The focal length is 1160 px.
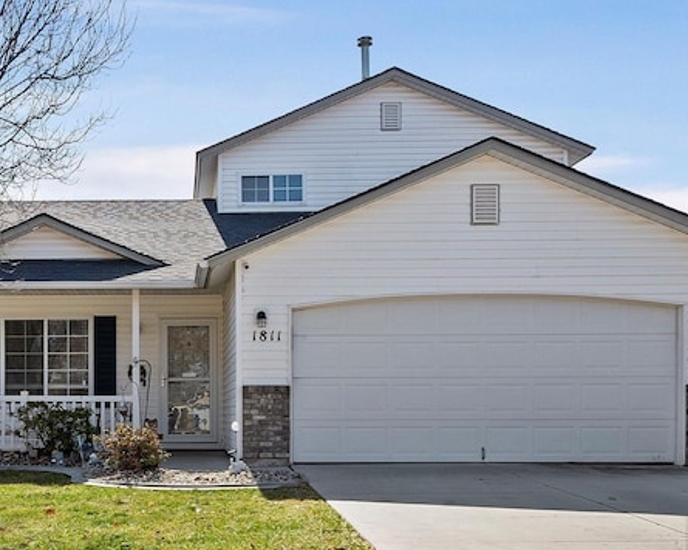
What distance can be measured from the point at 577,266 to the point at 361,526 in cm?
701

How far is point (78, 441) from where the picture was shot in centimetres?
1659

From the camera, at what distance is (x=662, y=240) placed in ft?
53.6

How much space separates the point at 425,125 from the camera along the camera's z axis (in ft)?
70.2

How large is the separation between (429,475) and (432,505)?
2.80 meters

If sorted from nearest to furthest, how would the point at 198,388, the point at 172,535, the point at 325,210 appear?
the point at 172,535 → the point at 325,210 → the point at 198,388

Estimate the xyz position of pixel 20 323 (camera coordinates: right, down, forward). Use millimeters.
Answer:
(-5435, 822, 19332)

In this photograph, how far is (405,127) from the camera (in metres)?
21.4

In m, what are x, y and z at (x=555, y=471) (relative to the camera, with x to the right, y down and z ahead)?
(2.71, 2.52, 15.10)

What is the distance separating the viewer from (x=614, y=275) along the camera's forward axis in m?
16.3

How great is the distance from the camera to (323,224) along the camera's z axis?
16.1 meters

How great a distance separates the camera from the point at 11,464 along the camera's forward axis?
16619mm

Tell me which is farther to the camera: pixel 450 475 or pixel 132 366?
pixel 132 366

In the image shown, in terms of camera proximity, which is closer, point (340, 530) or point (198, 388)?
point (340, 530)

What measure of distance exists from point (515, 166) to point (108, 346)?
7553mm

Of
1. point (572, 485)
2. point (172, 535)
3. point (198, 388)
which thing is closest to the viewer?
point (172, 535)

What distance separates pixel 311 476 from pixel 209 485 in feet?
4.73

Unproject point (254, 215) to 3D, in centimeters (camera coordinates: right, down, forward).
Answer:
(-167, -111, 2150)

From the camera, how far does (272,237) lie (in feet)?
51.8

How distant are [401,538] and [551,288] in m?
7.14

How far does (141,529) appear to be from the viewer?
10.0 metres

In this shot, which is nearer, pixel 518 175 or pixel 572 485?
pixel 572 485

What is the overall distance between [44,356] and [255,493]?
7.84 metres
